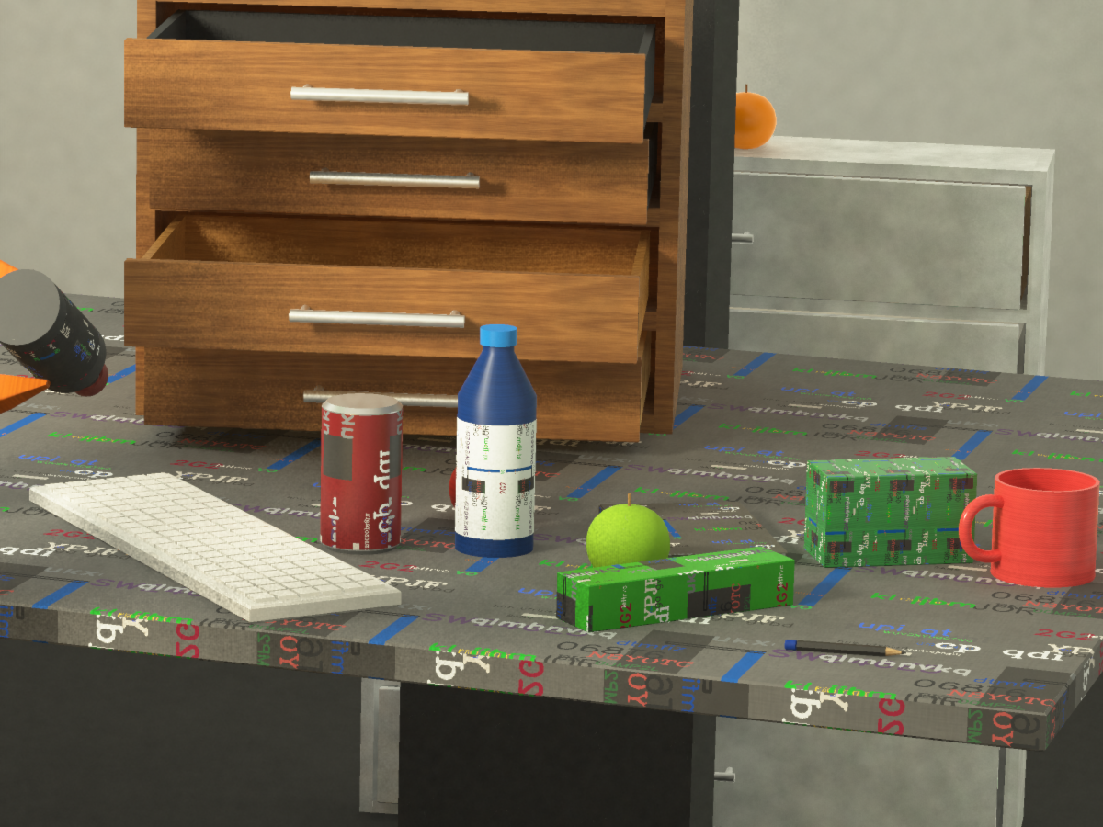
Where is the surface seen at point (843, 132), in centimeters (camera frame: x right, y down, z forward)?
(41.0, -39.4, 629.9)

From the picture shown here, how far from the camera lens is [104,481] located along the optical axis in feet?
12.499

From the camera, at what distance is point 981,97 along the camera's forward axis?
6.256 meters

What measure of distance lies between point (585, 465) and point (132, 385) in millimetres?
520

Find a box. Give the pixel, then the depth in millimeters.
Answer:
(887, 511), 3647 millimeters

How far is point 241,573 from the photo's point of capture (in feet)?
11.543

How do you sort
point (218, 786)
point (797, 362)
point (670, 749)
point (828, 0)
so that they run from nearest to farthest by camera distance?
point (797, 362) < point (670, 749) < point (218, 786) < point (828, 0)

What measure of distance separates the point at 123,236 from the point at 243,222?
2.360 metres

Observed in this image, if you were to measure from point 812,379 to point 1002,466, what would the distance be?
1.285ft

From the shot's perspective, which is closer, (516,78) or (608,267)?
(516,78)

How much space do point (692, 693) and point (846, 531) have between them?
14.29 inches

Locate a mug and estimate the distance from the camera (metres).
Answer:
(1039, 527), 3.592 metres

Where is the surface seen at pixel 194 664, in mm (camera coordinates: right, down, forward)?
(-493, 347, 6197)

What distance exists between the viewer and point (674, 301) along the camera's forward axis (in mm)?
4094

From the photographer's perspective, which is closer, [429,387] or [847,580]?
[847,580]

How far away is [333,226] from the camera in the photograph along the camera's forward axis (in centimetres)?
416.4

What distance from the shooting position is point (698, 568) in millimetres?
3486

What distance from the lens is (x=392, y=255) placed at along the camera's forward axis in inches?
164.05

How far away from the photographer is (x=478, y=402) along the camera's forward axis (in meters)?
3.630
